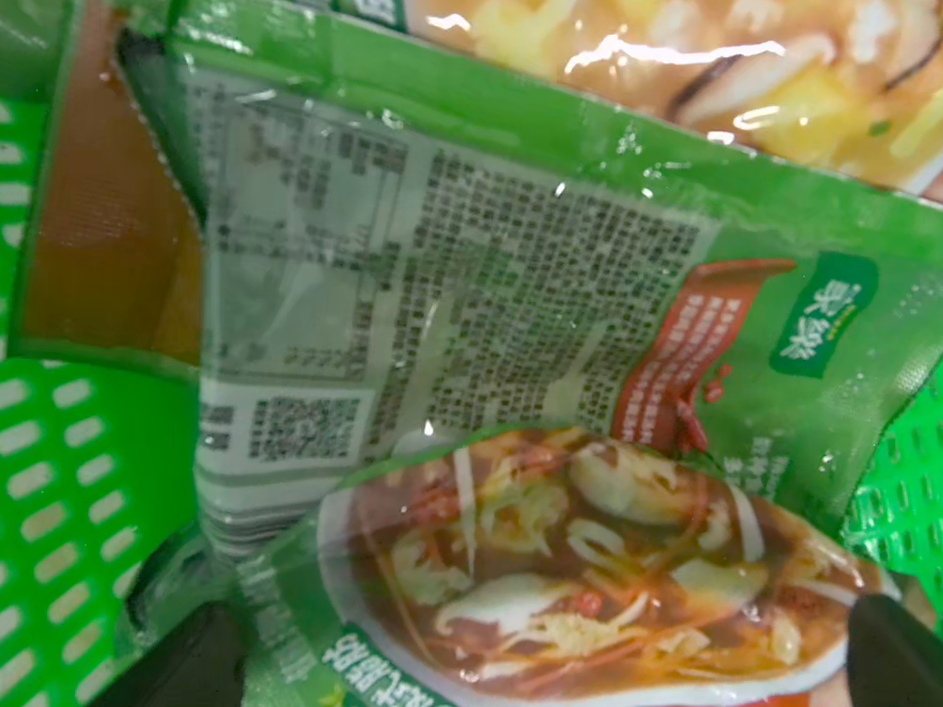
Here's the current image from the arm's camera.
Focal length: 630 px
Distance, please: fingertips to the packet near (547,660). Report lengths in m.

0.007 meters

